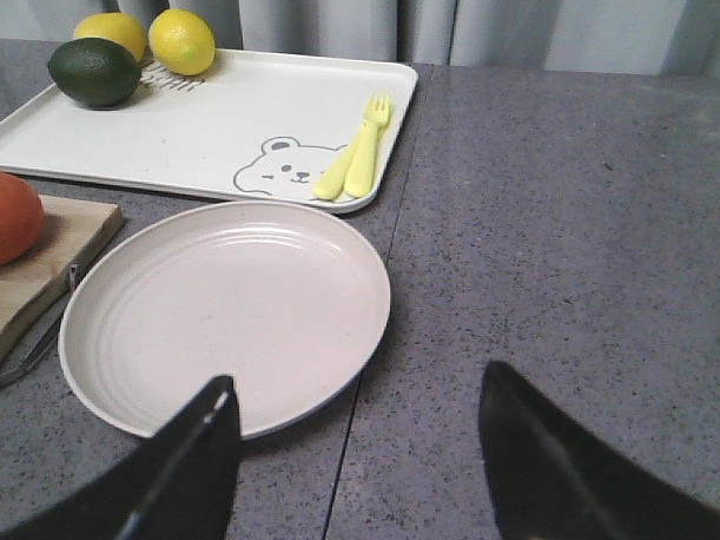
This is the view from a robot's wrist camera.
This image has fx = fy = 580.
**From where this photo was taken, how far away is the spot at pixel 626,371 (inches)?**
13.1 in.

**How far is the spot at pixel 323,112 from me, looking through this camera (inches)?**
22.4 in.

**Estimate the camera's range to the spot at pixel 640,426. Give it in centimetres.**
30.7 cm.

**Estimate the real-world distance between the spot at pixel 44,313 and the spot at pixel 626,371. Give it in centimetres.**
36.2 cm.

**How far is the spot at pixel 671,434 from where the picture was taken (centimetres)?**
30.3 cm.

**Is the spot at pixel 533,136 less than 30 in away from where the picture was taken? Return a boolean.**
True

